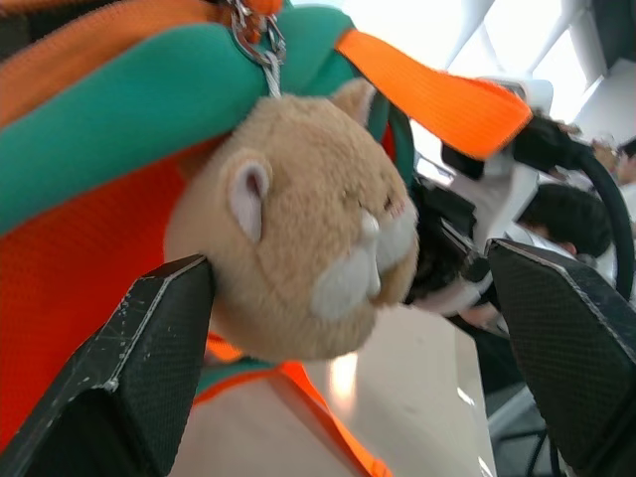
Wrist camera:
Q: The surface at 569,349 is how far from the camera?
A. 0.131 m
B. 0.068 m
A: B
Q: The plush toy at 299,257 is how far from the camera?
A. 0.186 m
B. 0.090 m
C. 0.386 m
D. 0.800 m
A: B
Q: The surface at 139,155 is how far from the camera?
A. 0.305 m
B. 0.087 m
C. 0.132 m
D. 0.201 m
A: B
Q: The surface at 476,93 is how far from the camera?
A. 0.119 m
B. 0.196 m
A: A
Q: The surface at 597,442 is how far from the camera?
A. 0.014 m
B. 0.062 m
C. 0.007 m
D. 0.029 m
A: B
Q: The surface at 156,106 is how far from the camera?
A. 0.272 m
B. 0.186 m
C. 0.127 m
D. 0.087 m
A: D
